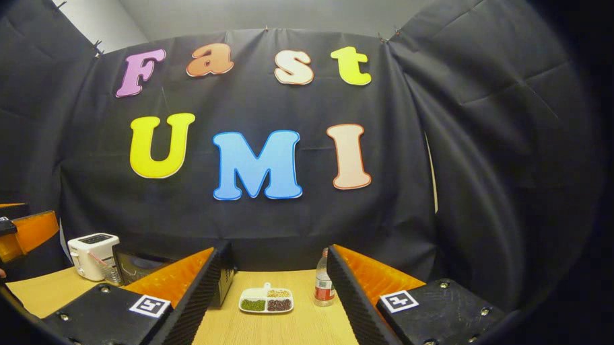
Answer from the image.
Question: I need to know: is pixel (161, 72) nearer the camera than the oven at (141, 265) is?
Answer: No.

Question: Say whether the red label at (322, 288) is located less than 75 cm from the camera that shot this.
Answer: Yes.

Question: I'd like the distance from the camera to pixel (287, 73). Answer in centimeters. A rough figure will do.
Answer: The depth is 86 cm.

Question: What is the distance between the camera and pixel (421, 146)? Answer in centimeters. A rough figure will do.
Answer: Roughly 84 cm from the viewpoint.

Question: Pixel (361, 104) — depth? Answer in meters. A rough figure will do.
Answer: That's 0.89 m.

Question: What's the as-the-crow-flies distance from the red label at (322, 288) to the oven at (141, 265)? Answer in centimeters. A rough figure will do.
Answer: About 50 cm, straight-line.

